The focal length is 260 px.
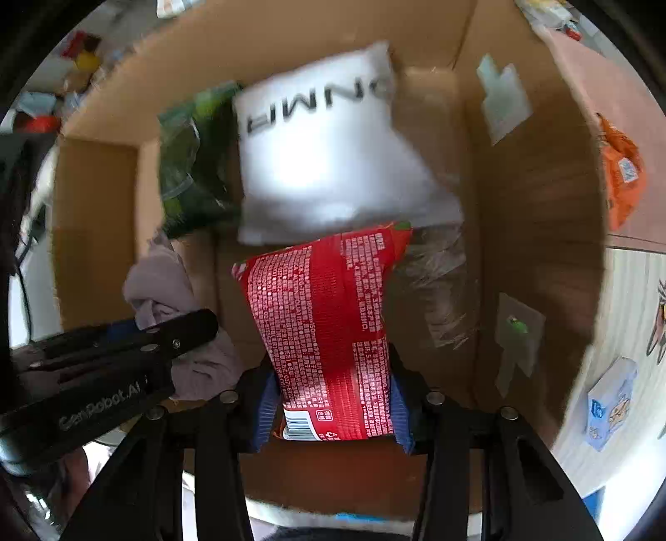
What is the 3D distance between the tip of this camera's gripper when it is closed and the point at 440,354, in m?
0.089

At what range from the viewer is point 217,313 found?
20.0 cm

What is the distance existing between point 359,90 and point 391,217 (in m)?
0.067

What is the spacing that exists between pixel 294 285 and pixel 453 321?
4.89 inches

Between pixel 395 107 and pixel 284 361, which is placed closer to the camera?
pixel 284 361

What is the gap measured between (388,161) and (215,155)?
108 mm

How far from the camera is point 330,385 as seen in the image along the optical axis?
0.093 m

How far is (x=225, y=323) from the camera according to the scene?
0.200m

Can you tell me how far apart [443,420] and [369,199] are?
100 mm

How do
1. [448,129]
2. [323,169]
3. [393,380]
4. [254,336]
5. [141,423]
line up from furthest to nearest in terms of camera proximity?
1. [254,336]
2. [448,129]
3. [323,169]
4. [393,380]
5. [141,423]

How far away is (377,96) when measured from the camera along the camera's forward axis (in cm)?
9.6

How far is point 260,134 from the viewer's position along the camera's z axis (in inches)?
4.67

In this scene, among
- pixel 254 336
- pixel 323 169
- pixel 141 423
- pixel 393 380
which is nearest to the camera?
pixel 141 423

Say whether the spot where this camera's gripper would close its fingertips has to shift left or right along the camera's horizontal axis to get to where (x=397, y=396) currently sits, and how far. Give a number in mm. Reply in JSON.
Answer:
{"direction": "right", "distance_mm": 22}

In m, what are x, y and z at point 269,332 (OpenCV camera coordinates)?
(-0.023, 0.019, 0.094)

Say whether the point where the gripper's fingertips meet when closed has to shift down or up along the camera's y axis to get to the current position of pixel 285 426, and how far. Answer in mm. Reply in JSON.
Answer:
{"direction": "down", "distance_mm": 29}

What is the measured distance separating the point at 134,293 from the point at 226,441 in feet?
0.329

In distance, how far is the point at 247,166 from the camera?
0.127 m

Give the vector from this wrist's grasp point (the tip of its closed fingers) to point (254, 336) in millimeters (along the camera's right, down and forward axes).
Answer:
(-63, 8, 69)

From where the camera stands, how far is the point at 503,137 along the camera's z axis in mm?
104

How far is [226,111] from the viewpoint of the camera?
0.441 ft

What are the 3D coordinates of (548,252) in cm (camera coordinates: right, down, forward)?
(10.0, -1.3, 8.5)

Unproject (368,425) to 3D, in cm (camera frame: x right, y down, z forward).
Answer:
(1.5, 6.0, 9.4)

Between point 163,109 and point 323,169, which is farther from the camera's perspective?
point 163,109

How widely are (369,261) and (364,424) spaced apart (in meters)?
0.067

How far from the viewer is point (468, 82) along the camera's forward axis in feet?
0.383

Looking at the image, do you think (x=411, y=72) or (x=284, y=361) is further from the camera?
(x=411, y=72)
